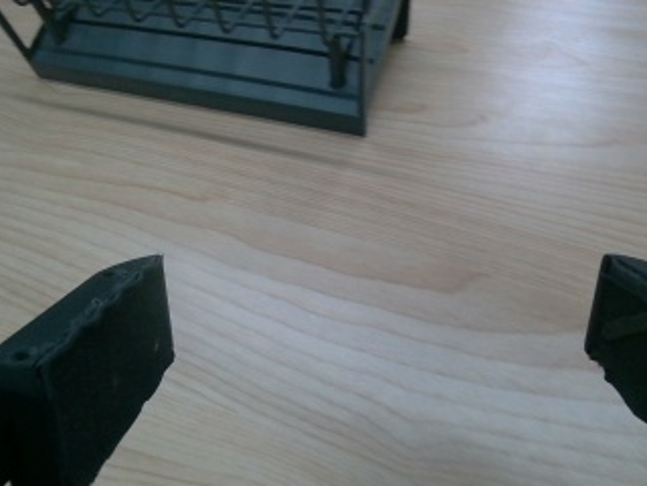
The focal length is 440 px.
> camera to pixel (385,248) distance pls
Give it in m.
0.194
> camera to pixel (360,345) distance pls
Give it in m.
0.171
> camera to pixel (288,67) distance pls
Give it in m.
0.241
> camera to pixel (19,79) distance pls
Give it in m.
0.300
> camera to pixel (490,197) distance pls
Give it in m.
0.202
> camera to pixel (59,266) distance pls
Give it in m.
0.210
